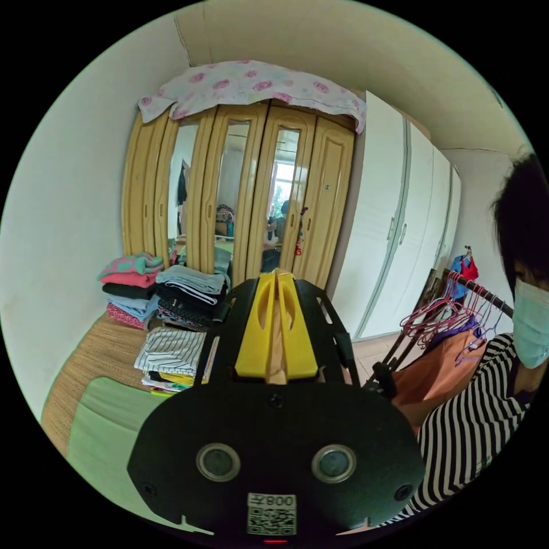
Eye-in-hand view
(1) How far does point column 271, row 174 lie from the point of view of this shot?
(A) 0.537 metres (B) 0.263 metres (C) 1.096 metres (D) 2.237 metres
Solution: C
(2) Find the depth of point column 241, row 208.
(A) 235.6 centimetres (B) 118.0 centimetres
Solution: B
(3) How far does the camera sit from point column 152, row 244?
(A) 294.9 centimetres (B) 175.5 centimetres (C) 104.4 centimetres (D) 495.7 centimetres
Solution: C
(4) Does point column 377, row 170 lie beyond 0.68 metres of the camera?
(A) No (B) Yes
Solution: B
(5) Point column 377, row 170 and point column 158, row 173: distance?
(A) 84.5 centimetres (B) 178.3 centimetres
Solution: B
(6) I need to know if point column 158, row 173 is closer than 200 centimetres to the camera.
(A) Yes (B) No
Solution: A
